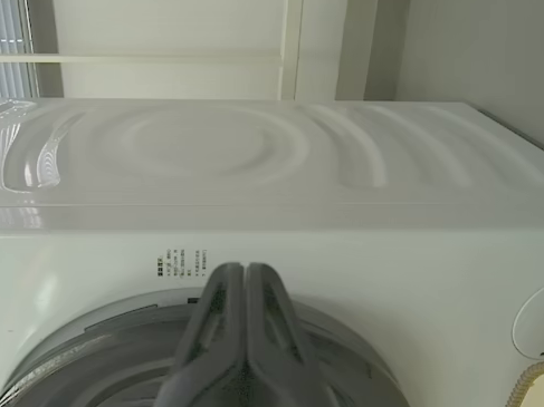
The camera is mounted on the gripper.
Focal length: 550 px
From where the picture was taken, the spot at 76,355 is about 48 cm away.
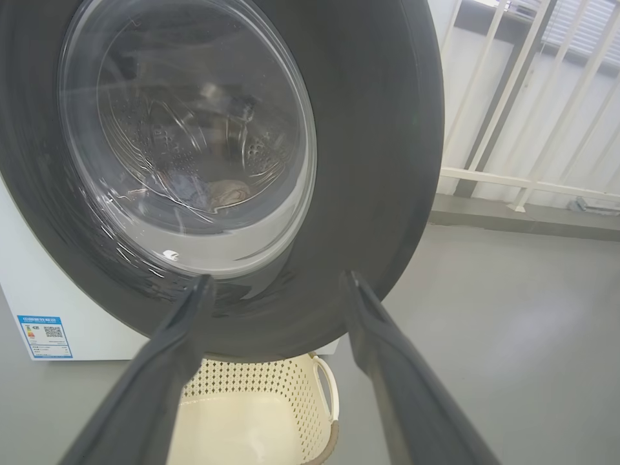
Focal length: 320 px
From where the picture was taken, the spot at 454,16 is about 122 cm away.
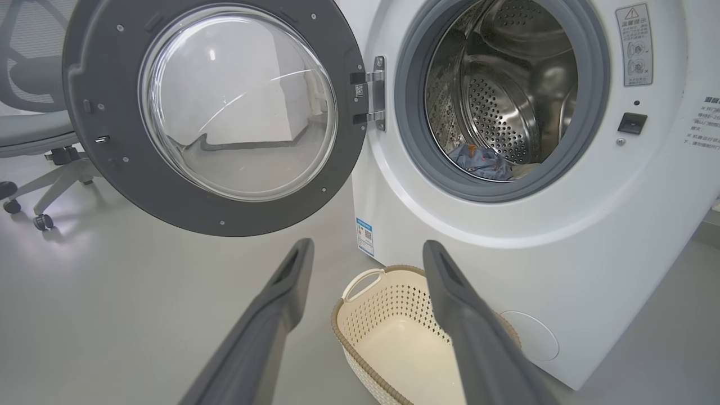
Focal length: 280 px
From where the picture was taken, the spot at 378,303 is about 58 cm away.
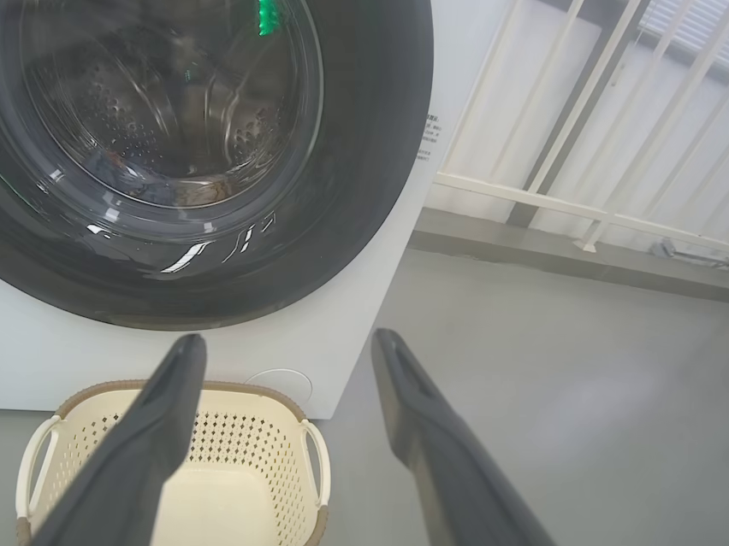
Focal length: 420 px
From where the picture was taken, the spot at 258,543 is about 49 cm away.
